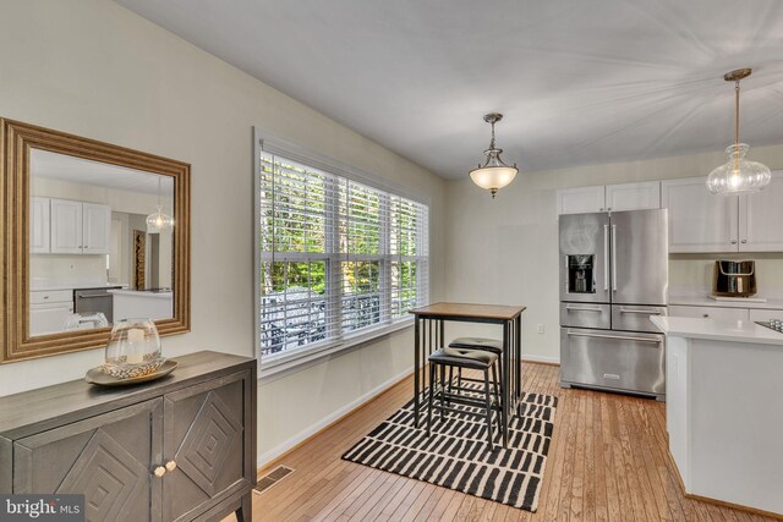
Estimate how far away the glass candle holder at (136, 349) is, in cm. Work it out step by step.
Edge pixels: (104, 359), (163, 359)
Actual size ≈ 24.2 cm
Size in pixels = 163 - 104 = 59 px
Focal length ≈ 380 px
Depth = focal length × actual size / size in pixels = 380 × 24.2 / 59 = 155.9 cm
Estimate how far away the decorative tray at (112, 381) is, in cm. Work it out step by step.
Edge pixels: (84, 378), (175, 369)
Actual size ≈ 35.9 cm
Size in pixels = √((175 - 84)² + (378 - 369)²) = 91 px
Depth = focal length × actual size / size in pixels = 380 × 35.9 / 91 = 149.9 cm
